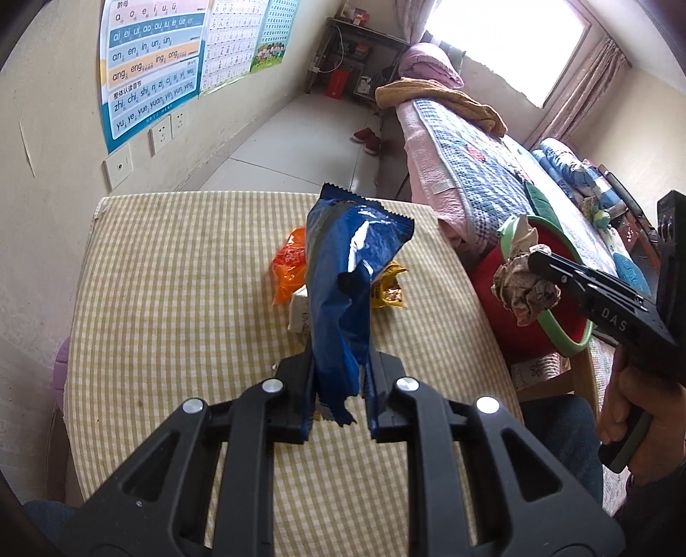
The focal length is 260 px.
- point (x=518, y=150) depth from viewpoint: 1.245 metres
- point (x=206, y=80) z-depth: 0.616 metres
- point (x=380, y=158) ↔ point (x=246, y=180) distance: 0.799 metres
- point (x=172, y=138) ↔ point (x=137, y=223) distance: 0.540 metres
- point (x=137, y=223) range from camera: 0.260 metres
